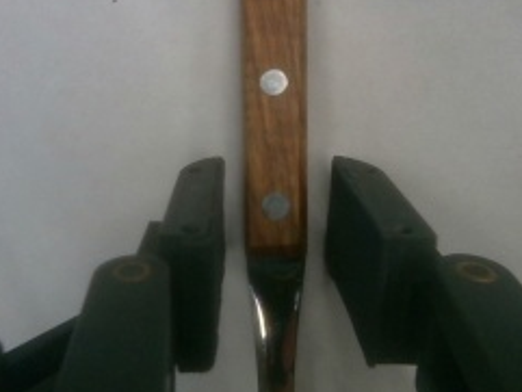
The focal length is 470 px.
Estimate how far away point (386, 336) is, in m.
0.072
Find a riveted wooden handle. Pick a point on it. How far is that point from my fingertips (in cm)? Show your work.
Where the fingertips would meet: at (272, 190), depth ≈ 11.2 cm
Riveted wooden handle: at (273, 33), depth ≈ 10.5 cm
Ahead = object depth − fingertip depth = 10.5 − 11.2 = -0.7 cm
Right of the fingertips ≈ 0.0 cm
Down from the fingertips ≈ -3.5 cm
Straight-line distance = √(ahead² + right² + down²) = √((-0.7)² + 0.0² + (-3.5)²) = 3.6 cm
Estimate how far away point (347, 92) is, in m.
0.113
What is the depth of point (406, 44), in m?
0.113
